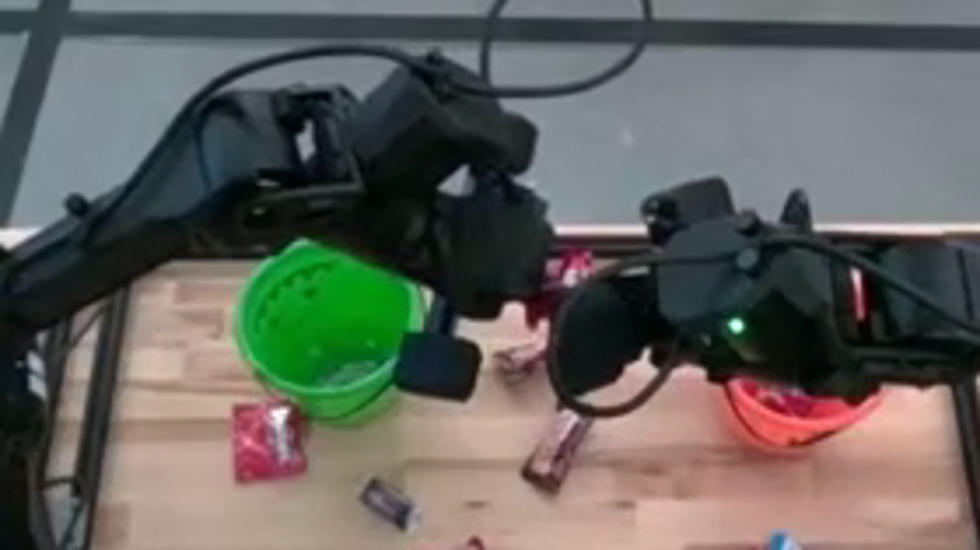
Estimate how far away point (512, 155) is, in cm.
70.4
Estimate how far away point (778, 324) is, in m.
0.557
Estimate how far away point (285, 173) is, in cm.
58.1
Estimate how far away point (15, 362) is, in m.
0.665
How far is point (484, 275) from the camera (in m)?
0.655
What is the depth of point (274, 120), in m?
0.597
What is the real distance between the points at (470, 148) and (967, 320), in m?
0.270
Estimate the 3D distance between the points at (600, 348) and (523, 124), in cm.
17.1
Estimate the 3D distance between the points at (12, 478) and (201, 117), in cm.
35.2
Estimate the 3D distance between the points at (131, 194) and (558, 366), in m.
0.255
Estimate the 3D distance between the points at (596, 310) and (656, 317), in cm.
6.0
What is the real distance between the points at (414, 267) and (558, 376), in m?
0.110
